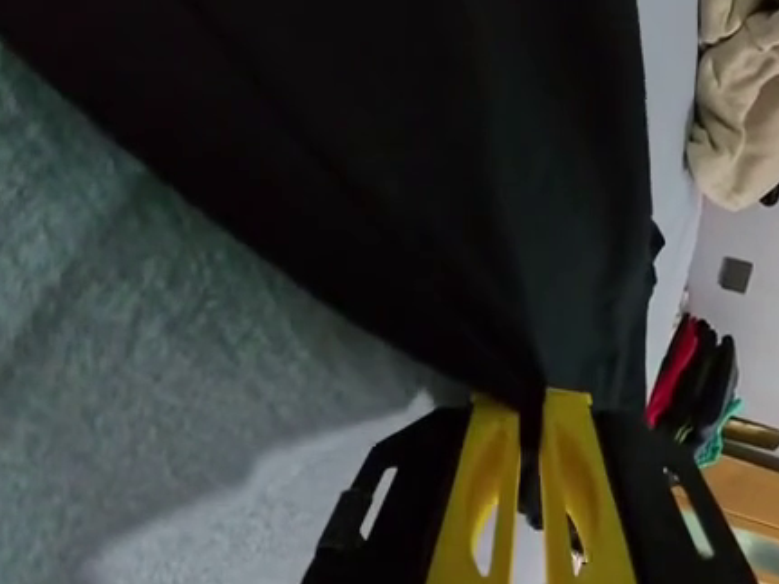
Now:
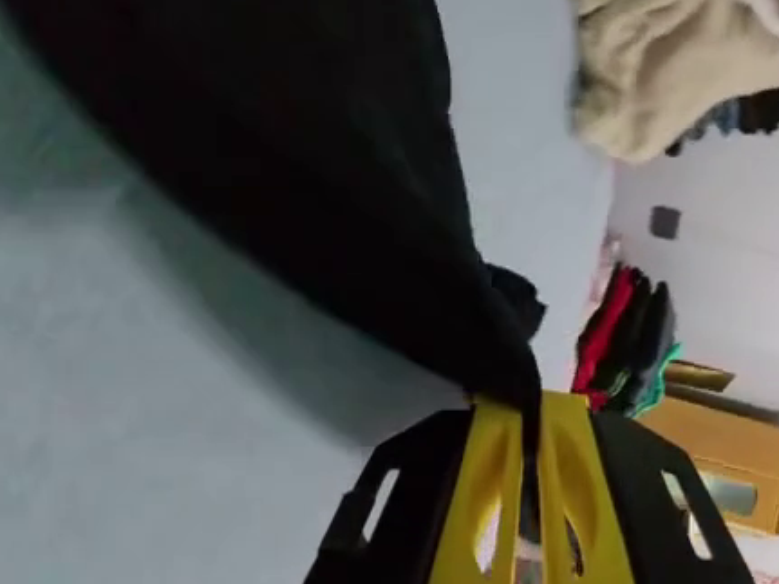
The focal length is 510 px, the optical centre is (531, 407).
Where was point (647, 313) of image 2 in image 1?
[712, 368]
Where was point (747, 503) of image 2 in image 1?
out of view
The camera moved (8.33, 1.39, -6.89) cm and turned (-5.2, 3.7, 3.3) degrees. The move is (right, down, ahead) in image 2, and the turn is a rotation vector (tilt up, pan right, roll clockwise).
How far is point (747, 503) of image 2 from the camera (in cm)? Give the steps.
Same point in image 1: out of view, so can't triangulate
Depth by eye ≈ 273.9 cm
